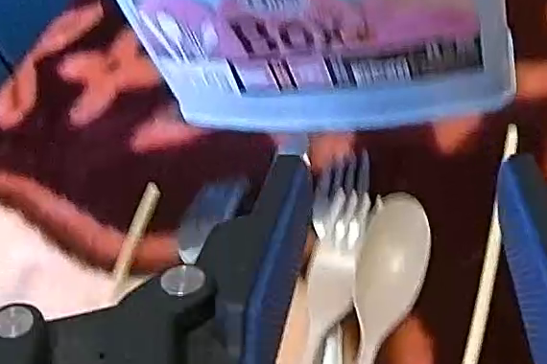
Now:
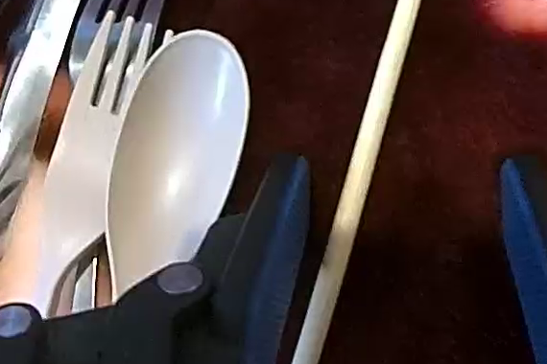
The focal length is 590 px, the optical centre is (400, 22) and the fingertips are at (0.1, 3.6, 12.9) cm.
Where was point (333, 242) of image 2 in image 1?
[478, 303]
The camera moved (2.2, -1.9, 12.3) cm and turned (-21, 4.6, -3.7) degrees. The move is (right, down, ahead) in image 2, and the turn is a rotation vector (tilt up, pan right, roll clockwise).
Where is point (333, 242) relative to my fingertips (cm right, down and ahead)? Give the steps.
Same point in image 1: (478, 303)
Lens distortion: too large to triangulate
Estimated depth ≈ 11.0 cm
Right of the camera ≈ -1.3 cm
Down from the camera ≈ 4.3 cm
From the fingertips = (right, down, depth) - fingertips = (-1.3, 4.3, 11.0) - (0.1, 3.6, 12.9) = (-1.4, 0.7, -1.9) cm
Would the fingertips close on that exact spot? yes
